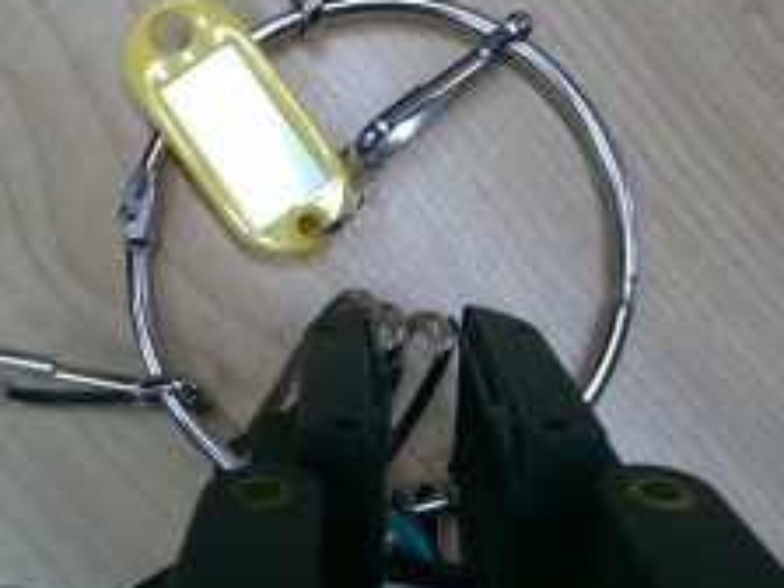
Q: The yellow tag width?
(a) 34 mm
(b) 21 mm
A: b
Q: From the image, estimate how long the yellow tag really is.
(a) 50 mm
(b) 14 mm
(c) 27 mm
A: a
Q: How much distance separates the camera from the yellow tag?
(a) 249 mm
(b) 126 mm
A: b
